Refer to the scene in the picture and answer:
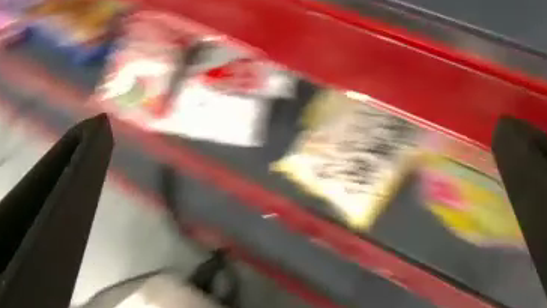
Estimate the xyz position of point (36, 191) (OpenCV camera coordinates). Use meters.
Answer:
(-0.047, 0.008, 0.097)

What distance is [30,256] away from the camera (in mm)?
83

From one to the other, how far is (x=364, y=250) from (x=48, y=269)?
53.6 cm

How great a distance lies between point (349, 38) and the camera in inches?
8.05

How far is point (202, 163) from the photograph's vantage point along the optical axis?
2.189ft

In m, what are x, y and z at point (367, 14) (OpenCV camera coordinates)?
(0.038, -0.056, 0.198)

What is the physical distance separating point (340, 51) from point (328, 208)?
1.329 feet

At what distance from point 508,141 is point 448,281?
477 mm

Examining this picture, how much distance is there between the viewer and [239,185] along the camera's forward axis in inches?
25.70

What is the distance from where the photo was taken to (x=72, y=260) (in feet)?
0.33

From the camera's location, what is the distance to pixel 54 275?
0.09 metres

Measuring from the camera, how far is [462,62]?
0.19m

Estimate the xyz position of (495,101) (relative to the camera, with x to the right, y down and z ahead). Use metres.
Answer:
(0.084, -0.020, 0.189)

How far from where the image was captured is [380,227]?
1.911ft

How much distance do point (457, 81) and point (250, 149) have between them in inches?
18.56

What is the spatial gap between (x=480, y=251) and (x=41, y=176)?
539 millimetres

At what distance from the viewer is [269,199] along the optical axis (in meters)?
0.63

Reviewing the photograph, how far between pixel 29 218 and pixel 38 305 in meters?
0.02
